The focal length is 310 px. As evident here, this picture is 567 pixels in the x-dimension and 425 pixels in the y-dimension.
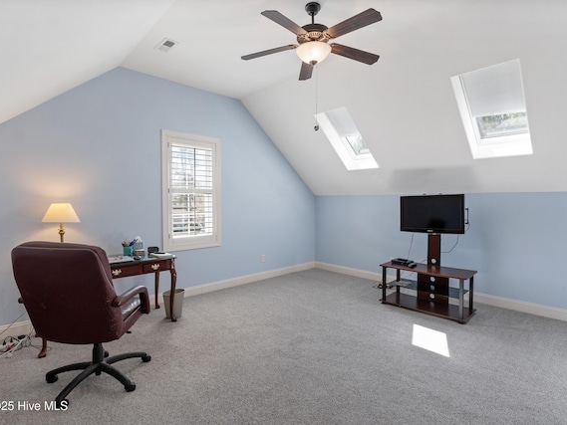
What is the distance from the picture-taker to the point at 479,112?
3.49 meters

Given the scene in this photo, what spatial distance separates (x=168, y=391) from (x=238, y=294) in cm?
228

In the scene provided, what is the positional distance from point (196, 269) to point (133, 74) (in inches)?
104

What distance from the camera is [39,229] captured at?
3.30 metres

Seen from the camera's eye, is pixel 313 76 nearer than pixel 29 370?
No

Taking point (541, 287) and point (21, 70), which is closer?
point (21, 70)

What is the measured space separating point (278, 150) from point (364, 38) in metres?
2.74

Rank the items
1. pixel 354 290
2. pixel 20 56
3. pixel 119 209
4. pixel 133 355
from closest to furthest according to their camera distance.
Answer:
pixel 20 56 < pixel 133 355 < pixel 119 209 < pixel 354 290

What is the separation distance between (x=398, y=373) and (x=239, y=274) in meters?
3.06

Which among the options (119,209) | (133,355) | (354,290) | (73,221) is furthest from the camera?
(354,290)

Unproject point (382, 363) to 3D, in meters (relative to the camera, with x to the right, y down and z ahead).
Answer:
(0.81, 1.24, 2.54)

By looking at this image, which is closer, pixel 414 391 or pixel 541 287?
pixel 414 391

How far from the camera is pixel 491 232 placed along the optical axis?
12.7 feet

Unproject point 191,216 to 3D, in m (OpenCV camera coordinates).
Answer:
(-1.29, 0.06, 4.48)

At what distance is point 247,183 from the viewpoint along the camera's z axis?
16.6ft

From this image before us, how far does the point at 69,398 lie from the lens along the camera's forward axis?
2184mm

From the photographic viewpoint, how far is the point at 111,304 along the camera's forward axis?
2077mm

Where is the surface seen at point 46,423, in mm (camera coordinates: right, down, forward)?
(-1425, 1273, 1951)

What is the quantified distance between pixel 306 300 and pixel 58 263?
2933mm

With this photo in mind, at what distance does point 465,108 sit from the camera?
134 inches

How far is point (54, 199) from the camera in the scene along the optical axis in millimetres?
3391

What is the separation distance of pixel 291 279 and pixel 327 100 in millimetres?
2903

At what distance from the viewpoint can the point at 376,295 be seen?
435cm
